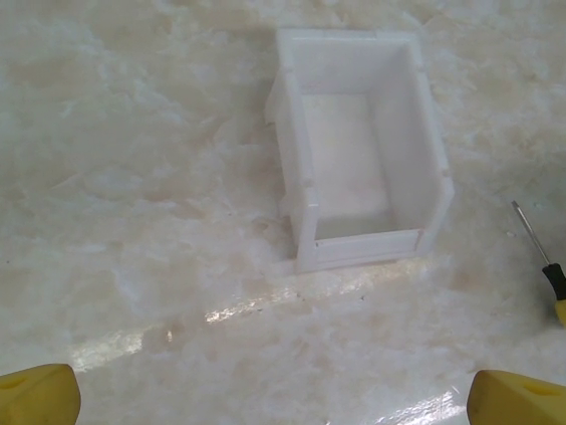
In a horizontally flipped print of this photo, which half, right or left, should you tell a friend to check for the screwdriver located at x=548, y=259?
left
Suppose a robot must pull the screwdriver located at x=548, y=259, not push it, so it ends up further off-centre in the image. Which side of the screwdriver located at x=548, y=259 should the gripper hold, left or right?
right
